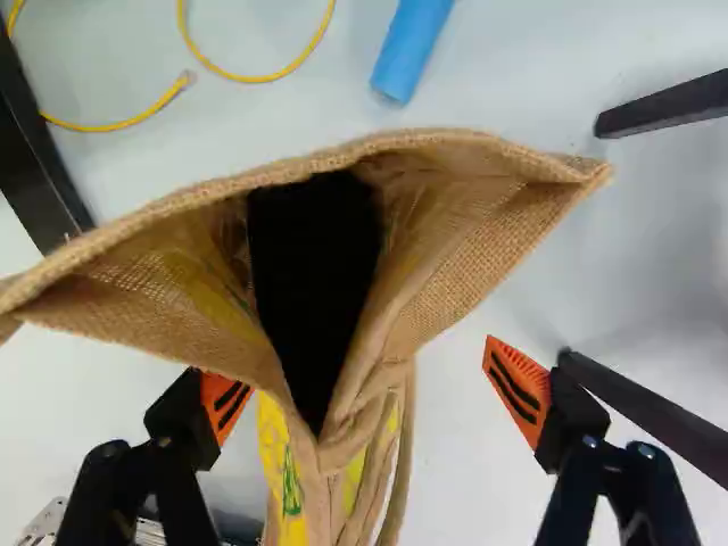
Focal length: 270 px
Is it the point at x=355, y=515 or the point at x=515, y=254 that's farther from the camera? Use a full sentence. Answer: Depth comparison of the point at x=355, y=515 and the point at x=515, y=254: the farther is the point at x=355, y=515.
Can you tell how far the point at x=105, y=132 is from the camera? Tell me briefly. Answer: The point at x=105, y=132 sits 34.6 cm from the camera.
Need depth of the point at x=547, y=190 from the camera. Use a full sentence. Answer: Along the camera's viewing axis, the point at x=547, y=190 is 9.2 cm out.
